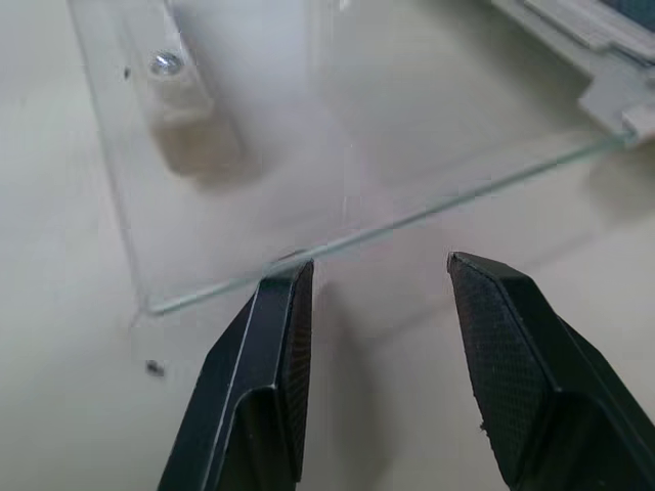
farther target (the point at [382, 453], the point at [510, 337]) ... The point at [382, 453]
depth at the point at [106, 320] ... 4 inches
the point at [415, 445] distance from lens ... 4 inches
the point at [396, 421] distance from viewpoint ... 4 inches
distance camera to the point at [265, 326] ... 3 inches
